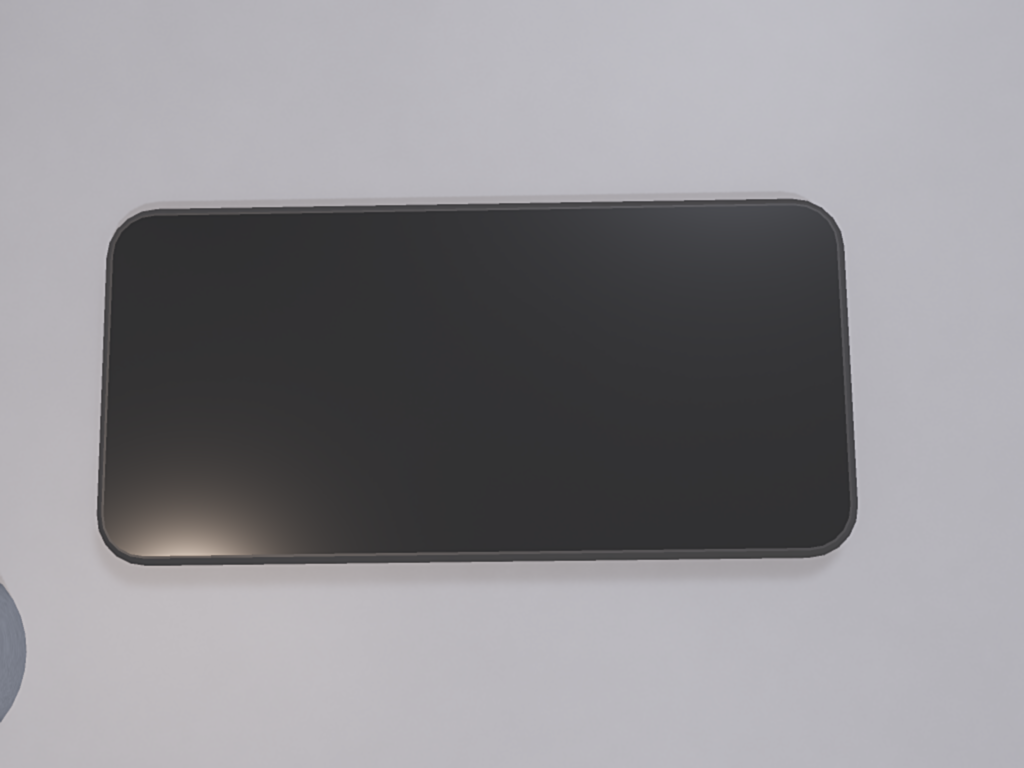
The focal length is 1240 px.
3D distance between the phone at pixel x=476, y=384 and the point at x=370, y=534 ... 3.7 centimeters
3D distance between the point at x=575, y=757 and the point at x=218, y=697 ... 7.4 centimeters
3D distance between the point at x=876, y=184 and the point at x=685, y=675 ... 11.3 centimeters
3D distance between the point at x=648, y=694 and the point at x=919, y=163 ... 12.8 centimeters
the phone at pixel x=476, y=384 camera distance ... 25.5 centimeters
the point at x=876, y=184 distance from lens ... 26.8 centimeters
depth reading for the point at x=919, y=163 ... 26.9 centimeters
